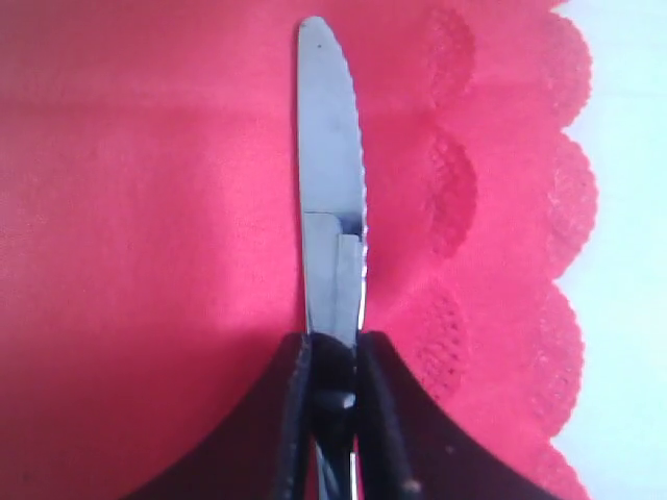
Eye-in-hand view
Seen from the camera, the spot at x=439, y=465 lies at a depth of 68 millimetres.
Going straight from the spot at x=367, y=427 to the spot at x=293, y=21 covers 98 millimetres.
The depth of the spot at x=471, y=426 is 121 millimetres.
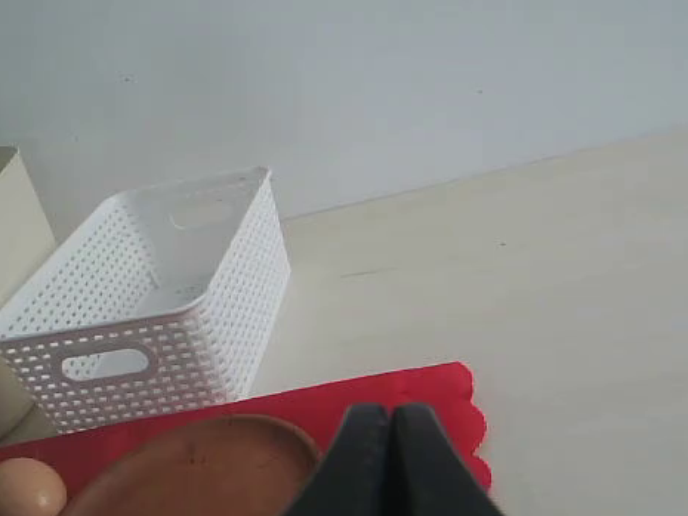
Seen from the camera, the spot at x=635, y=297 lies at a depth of 467 millimetres.
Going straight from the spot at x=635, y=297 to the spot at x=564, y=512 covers 181 millimetres.
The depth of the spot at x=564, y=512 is 338 millimetres.
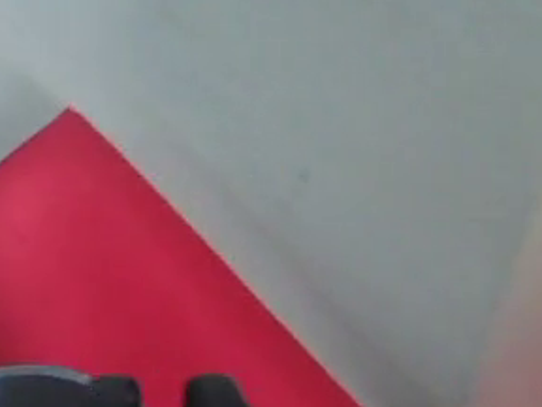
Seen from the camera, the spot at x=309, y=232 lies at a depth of 344 millimetres.
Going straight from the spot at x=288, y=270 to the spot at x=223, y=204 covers 37 millimetres.
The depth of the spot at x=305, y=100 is 380 millimetres.
